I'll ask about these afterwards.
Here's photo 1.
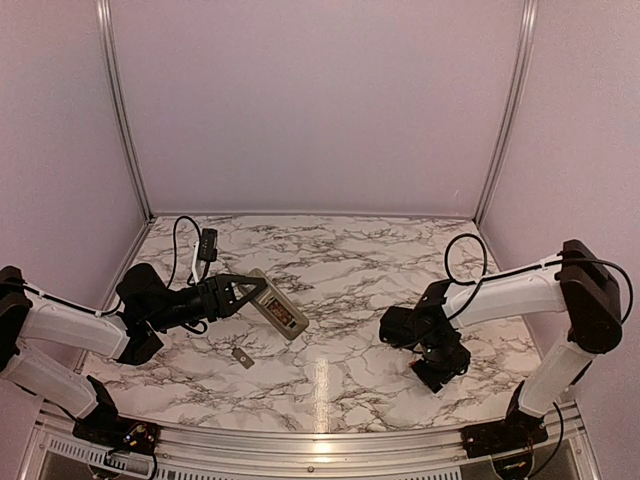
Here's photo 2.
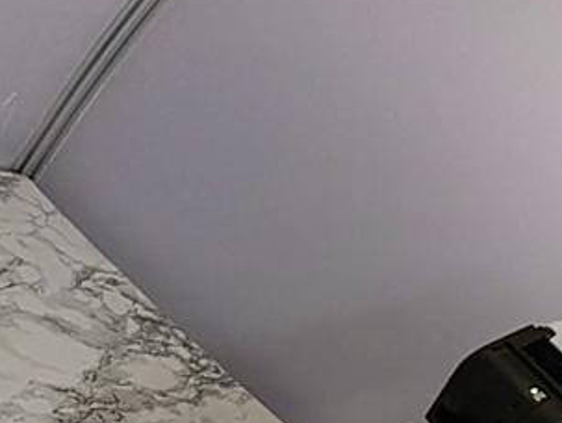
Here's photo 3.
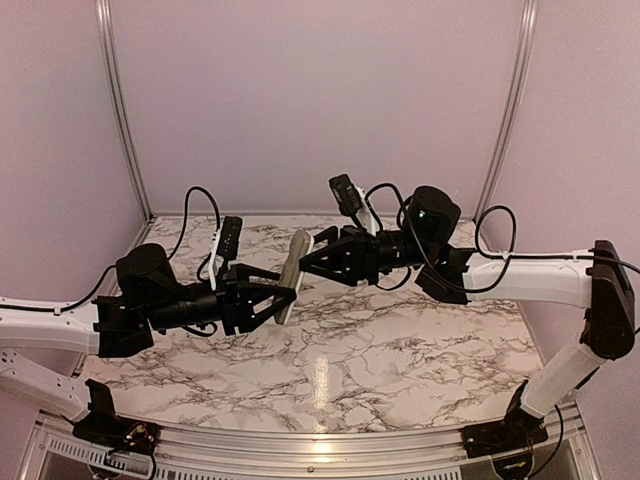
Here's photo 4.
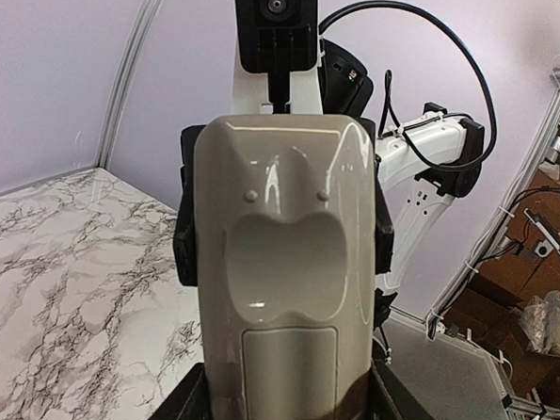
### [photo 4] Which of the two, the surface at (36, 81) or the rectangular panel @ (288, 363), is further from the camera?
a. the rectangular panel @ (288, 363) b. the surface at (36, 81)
b.

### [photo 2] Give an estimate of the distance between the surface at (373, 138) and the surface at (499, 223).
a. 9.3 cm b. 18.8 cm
b.

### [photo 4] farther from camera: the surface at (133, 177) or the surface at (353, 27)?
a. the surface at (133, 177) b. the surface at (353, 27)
a.

